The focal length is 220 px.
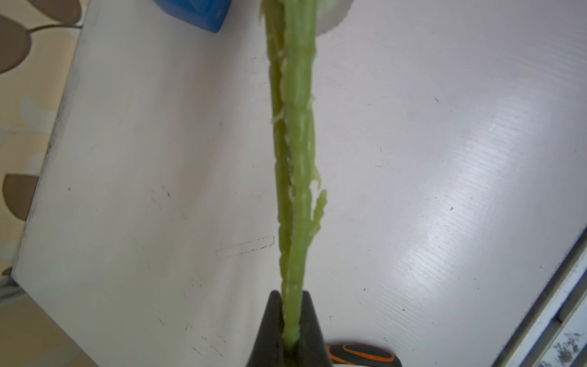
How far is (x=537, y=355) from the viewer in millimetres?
215

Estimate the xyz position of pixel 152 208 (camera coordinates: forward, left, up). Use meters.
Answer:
(0.333, 0.219, -0.036)

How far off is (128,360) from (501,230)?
56.1cm

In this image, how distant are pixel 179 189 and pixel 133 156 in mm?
98

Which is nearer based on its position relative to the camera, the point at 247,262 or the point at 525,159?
the point at 525,159

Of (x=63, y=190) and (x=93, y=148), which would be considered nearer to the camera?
(x=93, y=148)

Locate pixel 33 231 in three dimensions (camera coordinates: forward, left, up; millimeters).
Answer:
(417, 509, -87)

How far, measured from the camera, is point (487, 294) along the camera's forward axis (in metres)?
0.225

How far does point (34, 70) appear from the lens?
1.148ft

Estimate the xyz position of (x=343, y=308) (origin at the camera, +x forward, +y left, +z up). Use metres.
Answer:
(0.263, -0.060, -0.140)

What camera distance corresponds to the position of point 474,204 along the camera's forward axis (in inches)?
8.81

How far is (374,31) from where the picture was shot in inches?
9.50

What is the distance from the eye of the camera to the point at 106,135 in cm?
35.0

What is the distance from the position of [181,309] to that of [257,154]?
252mm

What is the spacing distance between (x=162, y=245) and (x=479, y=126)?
42.9 centimetres

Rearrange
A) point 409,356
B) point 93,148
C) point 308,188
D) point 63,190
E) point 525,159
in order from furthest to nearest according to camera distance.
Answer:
point 63,190
point 93,148
point 409,356
point 525,159
point 308,188

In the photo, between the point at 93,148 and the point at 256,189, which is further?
the point at 93,148

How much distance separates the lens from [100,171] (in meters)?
0.358

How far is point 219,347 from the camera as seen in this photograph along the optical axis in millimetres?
315

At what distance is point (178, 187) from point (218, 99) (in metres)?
0.133

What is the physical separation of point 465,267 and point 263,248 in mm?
225

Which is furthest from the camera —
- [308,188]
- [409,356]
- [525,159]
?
[409,356]

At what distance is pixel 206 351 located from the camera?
1.055 feet
